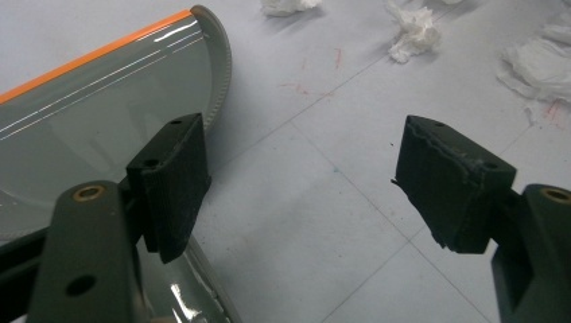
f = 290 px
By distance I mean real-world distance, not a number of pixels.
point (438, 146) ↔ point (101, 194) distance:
94 millimetres
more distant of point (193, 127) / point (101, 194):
Point (193, 127)
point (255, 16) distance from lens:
226 millimetres
